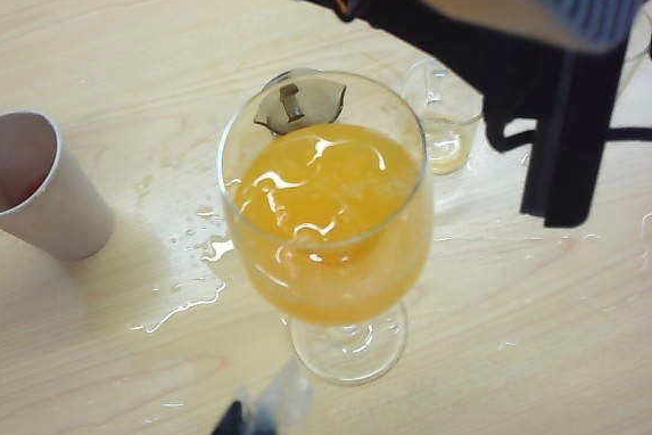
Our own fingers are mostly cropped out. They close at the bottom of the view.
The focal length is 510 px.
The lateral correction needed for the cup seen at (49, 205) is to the left.
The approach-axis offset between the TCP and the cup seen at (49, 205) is 0.209 metres.
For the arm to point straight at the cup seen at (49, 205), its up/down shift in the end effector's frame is 0.066 metres down.
